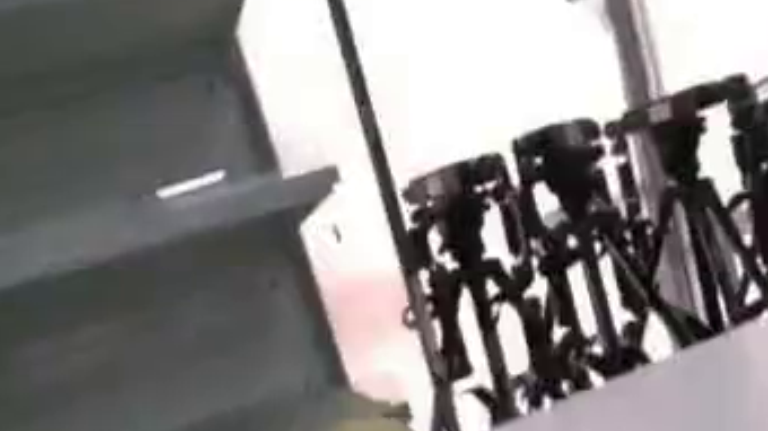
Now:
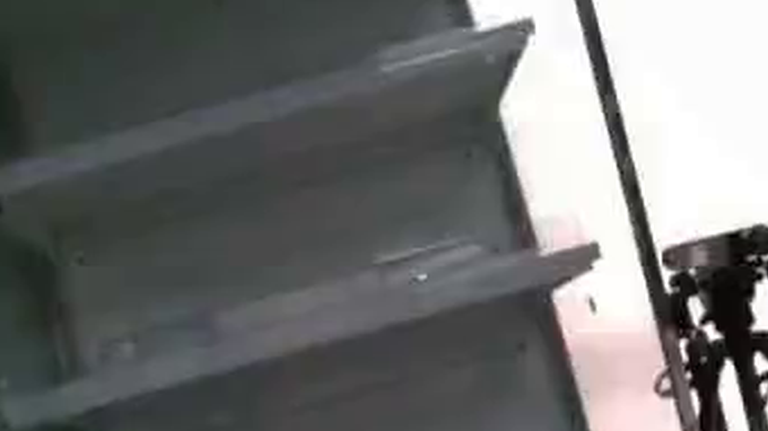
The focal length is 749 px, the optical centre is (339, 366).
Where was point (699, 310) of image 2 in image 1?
[437, 241]
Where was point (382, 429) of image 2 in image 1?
[131, 376]
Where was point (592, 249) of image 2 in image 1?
[332, 172]
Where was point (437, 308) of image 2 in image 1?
[175, 232]
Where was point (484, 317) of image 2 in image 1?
[233, 253]
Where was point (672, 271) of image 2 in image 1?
[412, 207]
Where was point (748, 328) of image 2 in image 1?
[480, 256]
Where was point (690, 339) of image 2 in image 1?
[430, 271]
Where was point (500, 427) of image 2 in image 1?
[255, 366]
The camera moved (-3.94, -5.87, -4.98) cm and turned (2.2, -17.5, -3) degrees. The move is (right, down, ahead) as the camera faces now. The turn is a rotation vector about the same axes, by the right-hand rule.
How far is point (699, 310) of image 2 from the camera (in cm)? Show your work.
In image 1: (437, 241)
Lens distortion: small
With the camera's turn undone = (437, 241) rotated by (-2.2, 17.5, 3) degrees = (693, 272)
Parallax in y = 272 - 310 = -38 px
Pixels from centre = 272 - 366 = -94 px
Depth = (focal length * move down - pixels from centre * move ahead) / parallax = (749 * (-5.87) - (-94) * (-4.98)) / (-38) = (-4396.63 - 468.12) / (-38) = -4864.75 / (-38) = 128.0 cm
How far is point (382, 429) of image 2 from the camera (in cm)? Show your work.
In image 1: (131, 376)
Lens distortion: small
With the camera's turn undone = (131, 376) rotated by (-2.2, 17.5, 3) degrees = (364, 399)
Parallax in y = 399 - 429 = -30 px
Pixels from centre = 399 - 366 = 33 px
Depth = (focal length * move down - pixels from centre * move ahead) / parallax = (749 * (-5.87) - 33 * (-4.98)) / (-30) = (-4396.63 - (-164.34)) / (-30) = -4232.29 / (-30) = 141.1 cm
